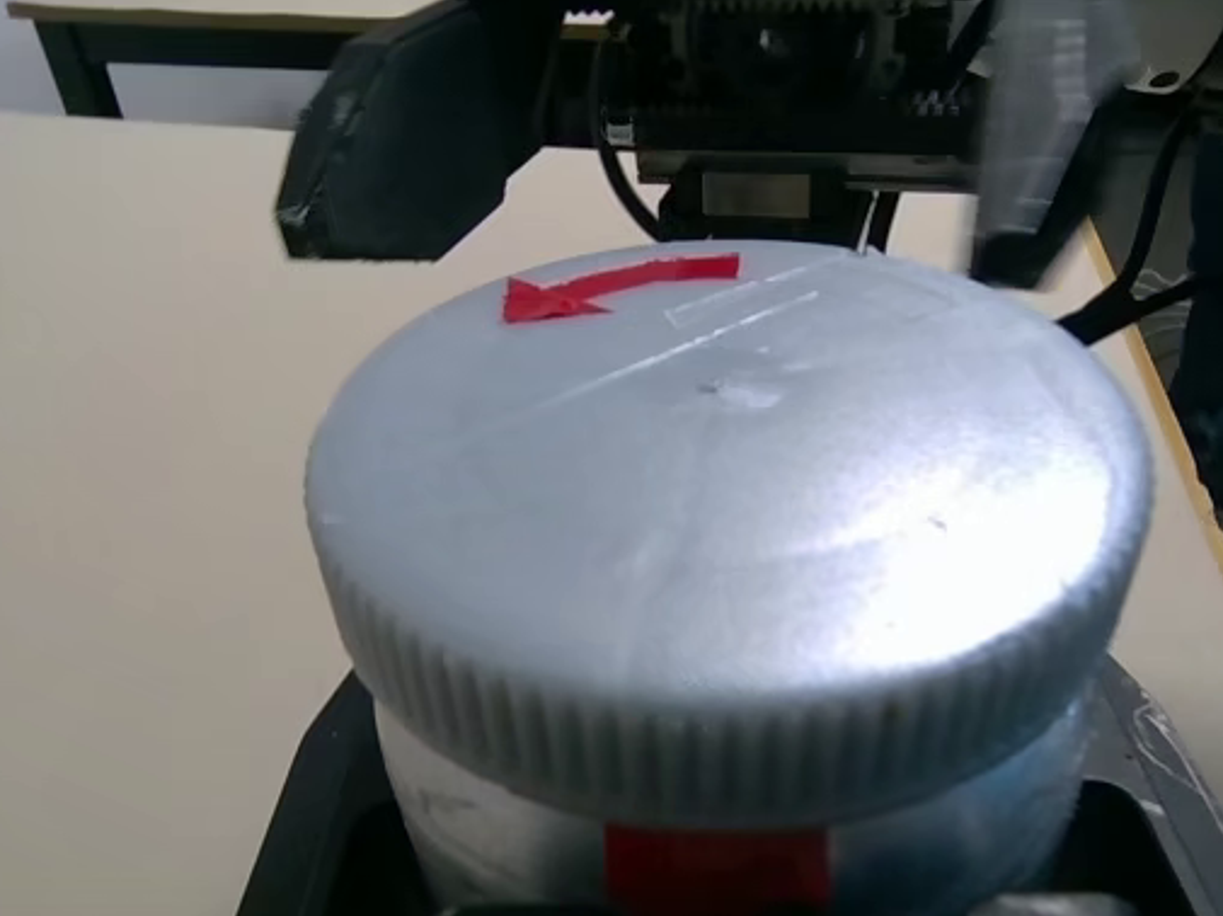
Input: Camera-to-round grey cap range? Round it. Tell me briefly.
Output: Roughly 6 cm.
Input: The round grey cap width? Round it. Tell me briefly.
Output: I'd estimate 6 cm.
